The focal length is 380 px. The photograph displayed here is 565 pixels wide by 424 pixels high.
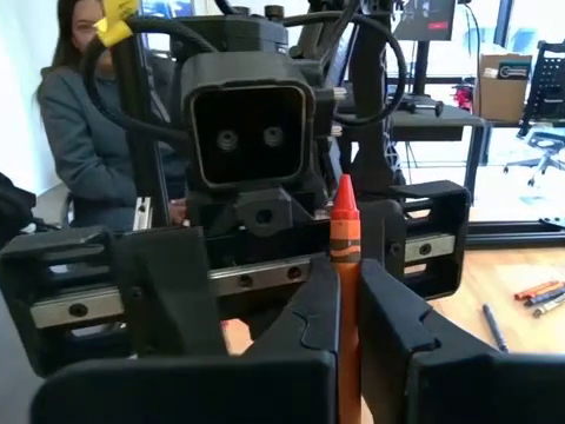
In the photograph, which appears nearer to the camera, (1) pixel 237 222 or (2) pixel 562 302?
(1) pixel 237 222

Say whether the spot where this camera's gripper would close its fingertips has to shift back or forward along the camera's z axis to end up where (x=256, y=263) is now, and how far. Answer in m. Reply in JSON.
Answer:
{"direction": "forward", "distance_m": 0.049}

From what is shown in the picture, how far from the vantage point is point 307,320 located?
7.0 cm

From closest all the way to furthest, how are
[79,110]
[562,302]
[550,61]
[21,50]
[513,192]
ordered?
[562,302] → [79,110] → [550,61] → [21,50] → [513,192]

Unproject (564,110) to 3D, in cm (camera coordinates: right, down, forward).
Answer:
(156.0, -56.5, 196.0)

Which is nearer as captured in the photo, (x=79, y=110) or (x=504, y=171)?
(x=79, y=110)

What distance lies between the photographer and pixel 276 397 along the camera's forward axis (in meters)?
0.04

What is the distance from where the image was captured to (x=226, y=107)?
14.7 cm

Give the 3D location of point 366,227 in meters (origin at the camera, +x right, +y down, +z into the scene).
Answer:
(0.032, 0.006, 0.143)

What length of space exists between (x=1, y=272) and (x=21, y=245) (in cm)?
1.1

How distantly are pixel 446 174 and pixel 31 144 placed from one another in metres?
2.98

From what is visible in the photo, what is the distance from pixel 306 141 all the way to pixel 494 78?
2299mm

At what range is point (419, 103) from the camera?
3.484 ft

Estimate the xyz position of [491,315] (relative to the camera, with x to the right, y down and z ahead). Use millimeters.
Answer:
(269, 133, 466)

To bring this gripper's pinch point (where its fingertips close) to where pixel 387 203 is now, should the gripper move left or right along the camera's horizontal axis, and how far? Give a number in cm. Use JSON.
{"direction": "right", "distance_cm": 2.0}

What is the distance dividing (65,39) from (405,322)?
141.0cm

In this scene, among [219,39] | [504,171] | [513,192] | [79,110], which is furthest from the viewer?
[504,171]

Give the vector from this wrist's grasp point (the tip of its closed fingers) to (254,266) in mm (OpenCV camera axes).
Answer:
(-32, 3, 47)

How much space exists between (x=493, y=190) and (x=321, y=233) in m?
3.48

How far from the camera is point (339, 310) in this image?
76mm

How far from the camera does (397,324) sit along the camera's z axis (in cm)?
6.7

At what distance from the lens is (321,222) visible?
0.16 m

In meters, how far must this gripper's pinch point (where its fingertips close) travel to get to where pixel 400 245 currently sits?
0.05

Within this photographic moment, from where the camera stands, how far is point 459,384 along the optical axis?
0.138 ft

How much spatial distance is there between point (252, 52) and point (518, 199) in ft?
11.03

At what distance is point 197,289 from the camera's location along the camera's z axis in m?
0.13
